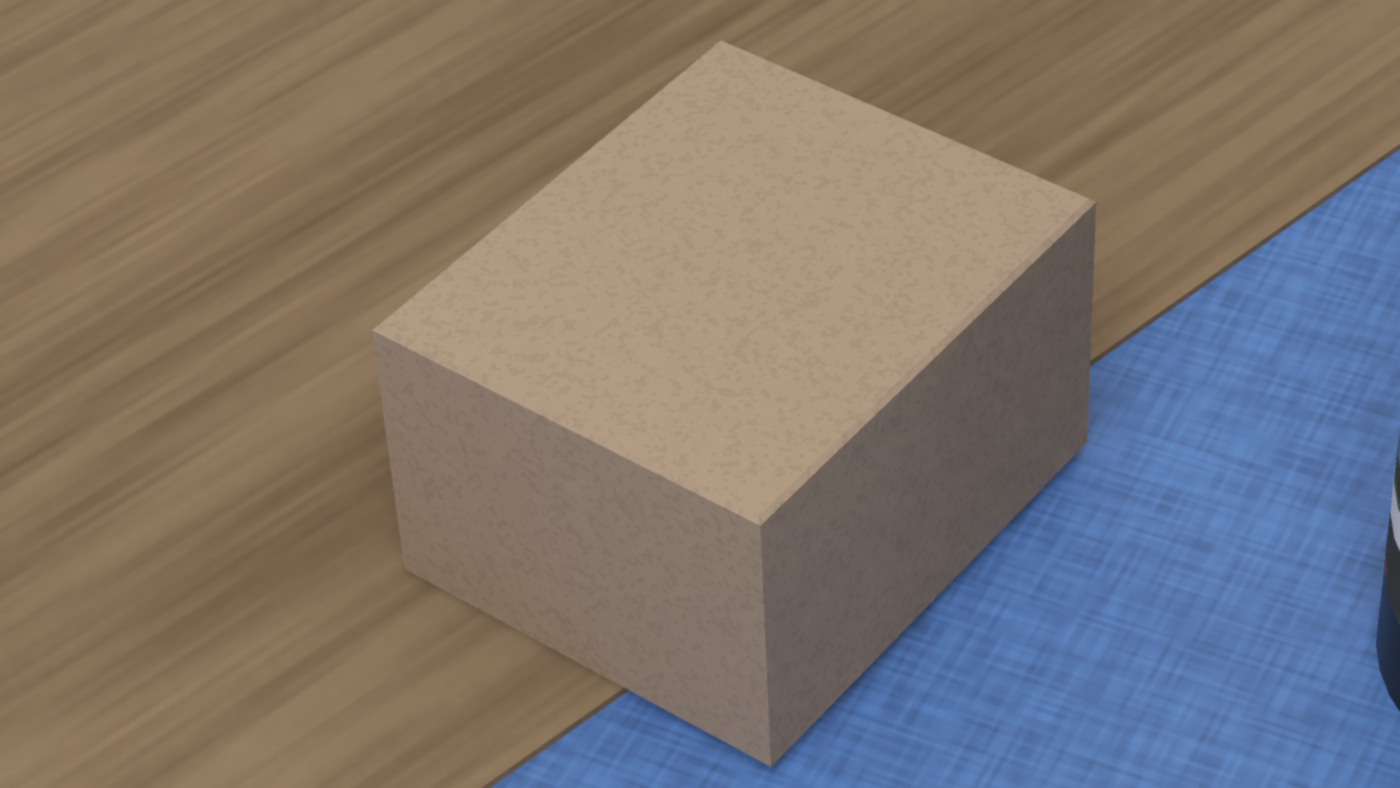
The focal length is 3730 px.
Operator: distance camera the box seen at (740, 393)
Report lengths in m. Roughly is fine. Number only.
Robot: 0.50
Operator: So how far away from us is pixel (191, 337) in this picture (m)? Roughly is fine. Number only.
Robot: 0.58
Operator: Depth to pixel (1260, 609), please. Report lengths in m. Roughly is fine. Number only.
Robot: 0.53
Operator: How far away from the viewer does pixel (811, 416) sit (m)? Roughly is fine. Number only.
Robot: 0.49
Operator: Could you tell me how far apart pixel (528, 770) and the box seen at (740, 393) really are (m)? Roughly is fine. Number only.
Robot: 0.06
